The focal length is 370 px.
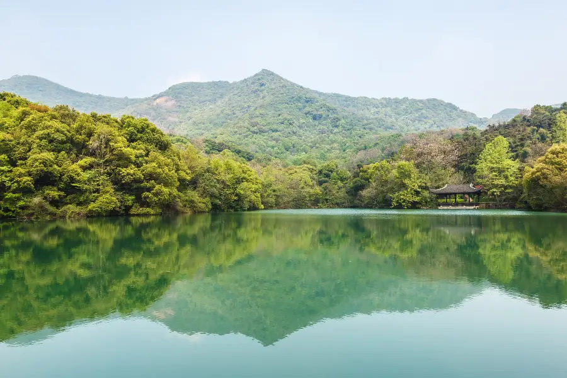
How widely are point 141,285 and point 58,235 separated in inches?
480

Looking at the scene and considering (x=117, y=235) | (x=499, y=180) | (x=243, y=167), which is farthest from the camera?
(x=243, y=167)

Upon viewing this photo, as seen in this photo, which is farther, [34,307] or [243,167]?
[243,167]

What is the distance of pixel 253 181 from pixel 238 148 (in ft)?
98.7

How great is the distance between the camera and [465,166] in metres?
50.4

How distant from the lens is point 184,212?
42312 mm

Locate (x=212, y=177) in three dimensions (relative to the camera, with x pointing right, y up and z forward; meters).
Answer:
(-8.81, 1.45, 45.53)

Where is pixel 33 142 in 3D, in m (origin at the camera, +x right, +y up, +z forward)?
(-20.50, 3.85, 30.08)

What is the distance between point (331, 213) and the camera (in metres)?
40.9

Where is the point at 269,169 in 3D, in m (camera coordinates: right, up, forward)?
(-2.21, 3.13, 59.72)

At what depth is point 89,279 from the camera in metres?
9.91

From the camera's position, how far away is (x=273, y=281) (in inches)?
386

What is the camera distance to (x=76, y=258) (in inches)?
505

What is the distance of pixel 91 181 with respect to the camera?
32.1 meters

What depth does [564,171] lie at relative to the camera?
33.0 metres

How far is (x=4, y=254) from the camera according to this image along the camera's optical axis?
13.4m

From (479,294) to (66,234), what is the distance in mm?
19687

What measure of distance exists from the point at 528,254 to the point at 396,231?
26.9 feet

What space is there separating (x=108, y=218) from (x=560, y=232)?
32236 millimetres

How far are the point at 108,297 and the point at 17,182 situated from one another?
85.9 feet

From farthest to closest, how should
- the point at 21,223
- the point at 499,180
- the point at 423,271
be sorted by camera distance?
1. the point at 499,180
2. the point at 21,223
3. the point at 423,271

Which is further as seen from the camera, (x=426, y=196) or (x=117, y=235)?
(x=426, y=196)

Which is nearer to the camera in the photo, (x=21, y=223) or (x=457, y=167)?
(x=21, y=223)
